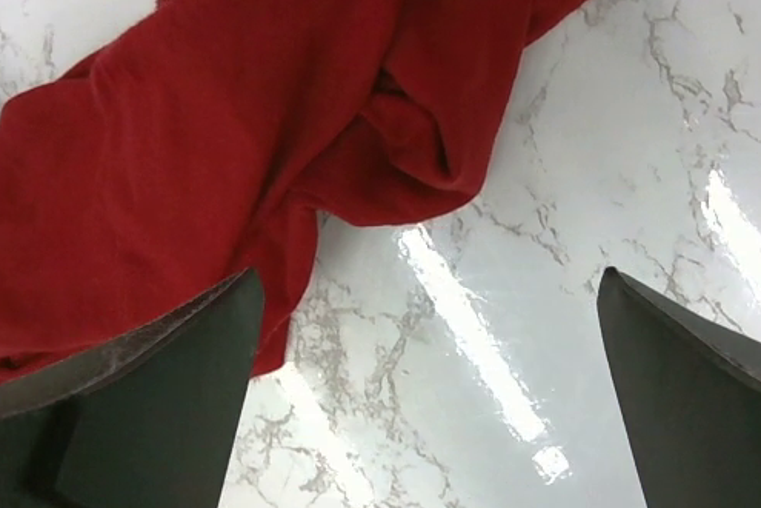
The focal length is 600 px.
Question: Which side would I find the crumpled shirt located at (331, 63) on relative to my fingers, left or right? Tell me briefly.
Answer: Looks like left.

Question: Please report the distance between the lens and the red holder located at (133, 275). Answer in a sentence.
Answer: I can't tell, because I don't see any red holder.

